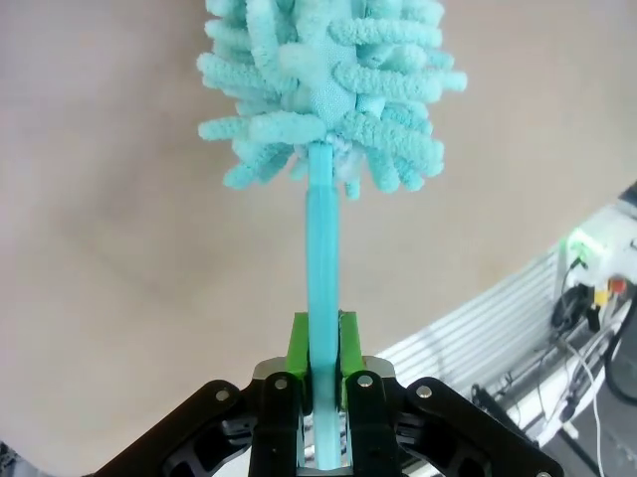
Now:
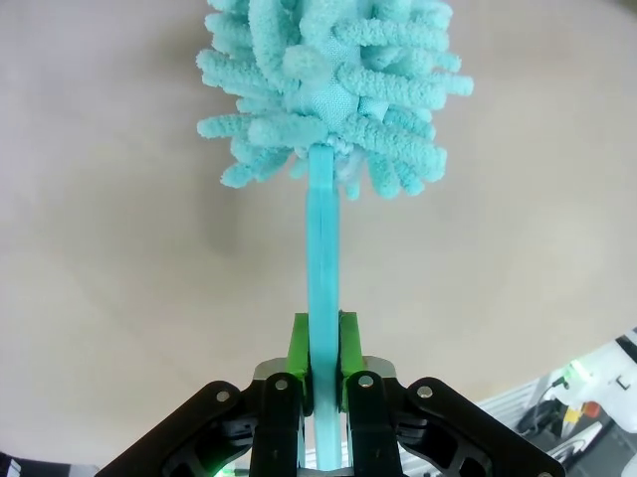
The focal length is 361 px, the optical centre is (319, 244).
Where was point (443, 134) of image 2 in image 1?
hidden
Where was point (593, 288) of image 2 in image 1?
[570, 147]
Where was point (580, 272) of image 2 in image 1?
[550, 132]
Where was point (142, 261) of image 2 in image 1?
[135, 213]
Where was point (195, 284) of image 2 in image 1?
[187, 220]
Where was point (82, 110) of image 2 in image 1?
[53, 98]
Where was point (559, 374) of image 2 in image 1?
[575, 254]
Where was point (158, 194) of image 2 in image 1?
[134, 146]
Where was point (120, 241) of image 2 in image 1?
[112, 200]
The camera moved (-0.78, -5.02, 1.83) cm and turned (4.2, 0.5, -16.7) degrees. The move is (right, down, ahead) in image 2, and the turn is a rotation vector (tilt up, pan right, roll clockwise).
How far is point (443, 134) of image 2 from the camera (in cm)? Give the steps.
Match in image 1: hidden, so can't triangulate
Estimated depth ≈ 20.7 cm
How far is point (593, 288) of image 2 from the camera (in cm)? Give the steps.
Match in image 1: (570, 147)
Lens distortion: too large to triangulate
Estimated depth ≈ 32.4 cm
